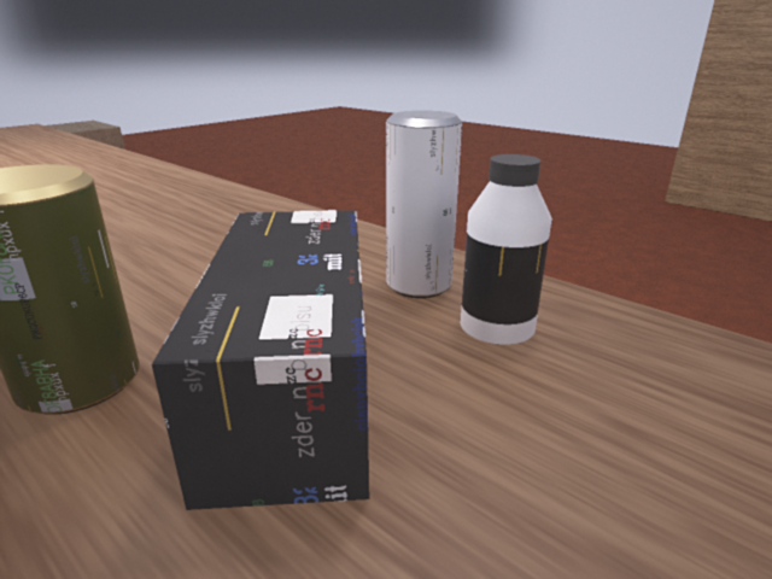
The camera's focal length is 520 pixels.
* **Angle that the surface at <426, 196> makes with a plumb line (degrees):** 0
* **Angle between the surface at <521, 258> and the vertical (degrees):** 0
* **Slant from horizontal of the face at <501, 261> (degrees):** 90
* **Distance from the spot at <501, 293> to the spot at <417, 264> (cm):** 7.9
